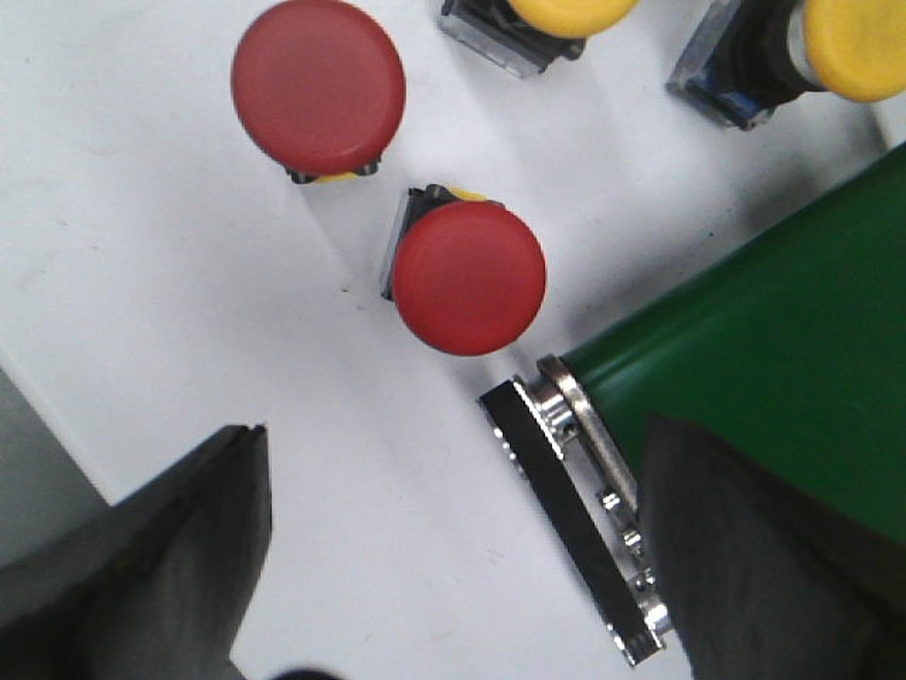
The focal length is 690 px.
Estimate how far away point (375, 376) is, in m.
0.25
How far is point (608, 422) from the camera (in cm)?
18.4
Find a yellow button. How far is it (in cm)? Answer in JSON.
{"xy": [854, 36], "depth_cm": 17.3}
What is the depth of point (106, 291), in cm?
22.6
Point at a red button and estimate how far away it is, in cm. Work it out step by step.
Position in the image: (319, 81)
Edges: (232, 87), (404, 87)
Apparent span = 404 - 232 = 172 px
True span ≈ 3.7 cm
Distance = focal length * true span / apparent span = 690 * 3.7 / 172 = 14.8 cm
